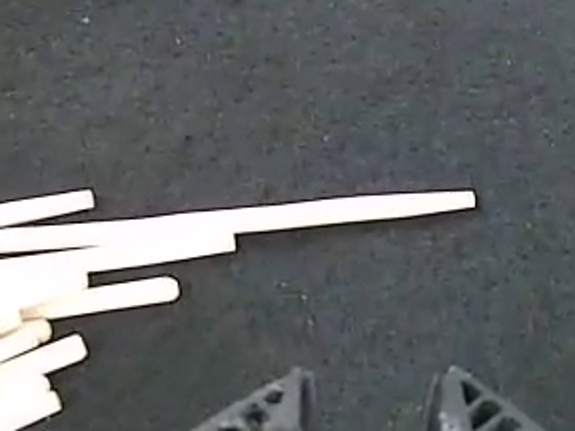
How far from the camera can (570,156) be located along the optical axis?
211 mm

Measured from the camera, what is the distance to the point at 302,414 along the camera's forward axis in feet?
0.415

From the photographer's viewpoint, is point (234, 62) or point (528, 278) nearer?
point (528, 278)

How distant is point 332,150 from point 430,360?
0.059m

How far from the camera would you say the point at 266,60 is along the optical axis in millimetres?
237

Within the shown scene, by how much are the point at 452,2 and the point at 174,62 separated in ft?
0.244

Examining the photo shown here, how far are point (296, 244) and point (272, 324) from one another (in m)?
0.020

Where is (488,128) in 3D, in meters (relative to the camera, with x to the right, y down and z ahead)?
(0.049, -0.021, 0.218)

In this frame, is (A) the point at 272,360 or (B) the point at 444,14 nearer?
(A) the point at 272,360

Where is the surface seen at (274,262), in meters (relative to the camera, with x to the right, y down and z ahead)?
(-0.003, 0.011, 0.206)

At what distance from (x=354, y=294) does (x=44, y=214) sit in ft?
0.248

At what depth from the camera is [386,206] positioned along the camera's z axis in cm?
20.9

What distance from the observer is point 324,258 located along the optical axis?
205mm

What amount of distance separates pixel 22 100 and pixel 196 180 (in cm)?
5.3

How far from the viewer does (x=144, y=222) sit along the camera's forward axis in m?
0.215

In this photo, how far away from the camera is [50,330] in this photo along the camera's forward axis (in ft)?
0.666

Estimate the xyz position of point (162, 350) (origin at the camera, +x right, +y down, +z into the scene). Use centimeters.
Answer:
(-2.7, 2.9, 19.9)

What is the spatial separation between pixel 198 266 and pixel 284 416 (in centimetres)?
8.9

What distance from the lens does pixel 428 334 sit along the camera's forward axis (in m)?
0.193

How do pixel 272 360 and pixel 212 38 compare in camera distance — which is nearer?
pixel 272 360

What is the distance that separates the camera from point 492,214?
0.673 ft
